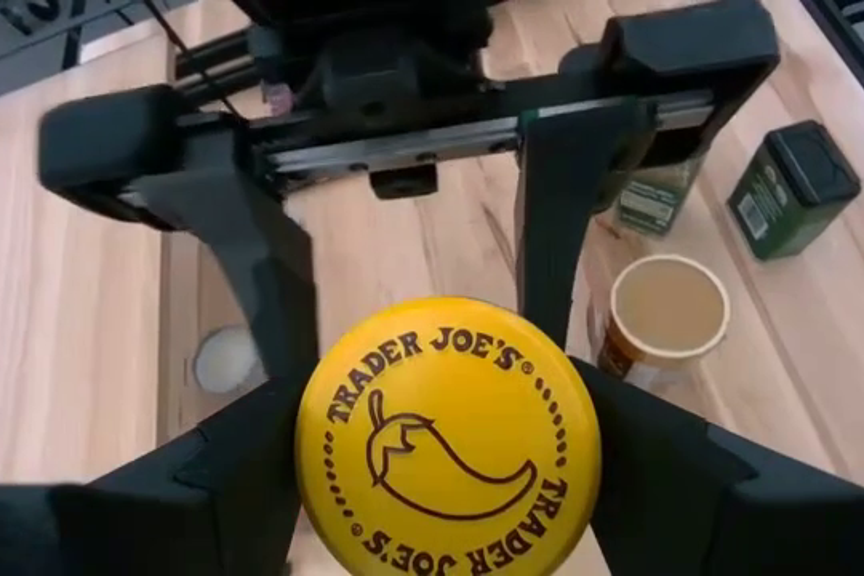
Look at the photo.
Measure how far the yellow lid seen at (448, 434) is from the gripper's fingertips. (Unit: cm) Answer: Approximately 3.4 cm.
